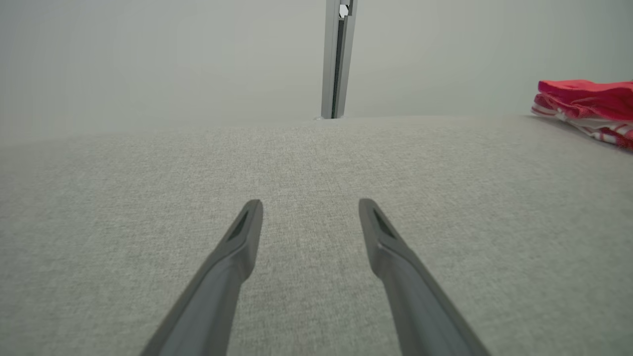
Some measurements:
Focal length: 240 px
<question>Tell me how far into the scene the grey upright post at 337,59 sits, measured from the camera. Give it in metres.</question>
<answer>0.582 metres</answer>
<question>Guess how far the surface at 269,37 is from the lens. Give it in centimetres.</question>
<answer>51.6 centimetres</answer>
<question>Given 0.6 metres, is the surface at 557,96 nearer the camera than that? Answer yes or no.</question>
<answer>yes</answer>
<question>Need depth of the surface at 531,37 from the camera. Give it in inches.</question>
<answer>23.5 inches</answer>
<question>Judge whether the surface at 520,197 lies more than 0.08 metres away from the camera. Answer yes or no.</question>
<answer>yes</answer>
